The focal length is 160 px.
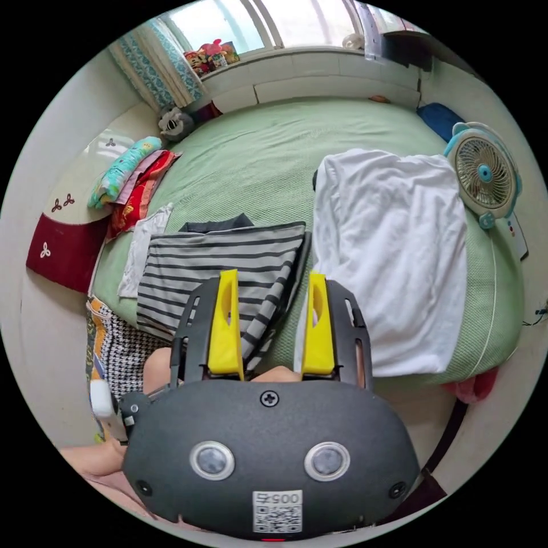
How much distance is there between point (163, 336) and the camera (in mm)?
388

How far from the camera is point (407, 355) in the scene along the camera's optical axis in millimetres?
148

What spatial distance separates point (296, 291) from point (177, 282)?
0.307 meters

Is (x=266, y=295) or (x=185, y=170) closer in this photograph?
(x=266, y=295)

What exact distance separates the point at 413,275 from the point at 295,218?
0.889 feet

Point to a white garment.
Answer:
(394,251)

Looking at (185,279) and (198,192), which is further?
(198,192)

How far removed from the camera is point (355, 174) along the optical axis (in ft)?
0.601

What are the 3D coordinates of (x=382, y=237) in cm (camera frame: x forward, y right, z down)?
(16.7, 13.0, -4.9)

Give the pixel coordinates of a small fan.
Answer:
(485, 171)

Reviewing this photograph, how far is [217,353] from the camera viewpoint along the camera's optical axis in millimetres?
64

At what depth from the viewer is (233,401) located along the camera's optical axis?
4.3 centimetres

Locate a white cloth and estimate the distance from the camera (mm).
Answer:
[140, 245], 508 mm

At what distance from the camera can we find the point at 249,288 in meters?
0.328

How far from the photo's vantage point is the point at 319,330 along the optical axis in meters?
0.074

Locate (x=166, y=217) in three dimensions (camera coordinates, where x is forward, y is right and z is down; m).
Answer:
(0.490, -0.407, -0.224)

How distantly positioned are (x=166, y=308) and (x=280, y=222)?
368mm

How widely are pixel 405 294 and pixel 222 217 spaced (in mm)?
448

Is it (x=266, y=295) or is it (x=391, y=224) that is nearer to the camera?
(x=391, y=224)

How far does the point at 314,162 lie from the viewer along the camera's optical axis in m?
0.398

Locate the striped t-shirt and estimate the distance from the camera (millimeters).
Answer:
[228, 262], 358 millimeters
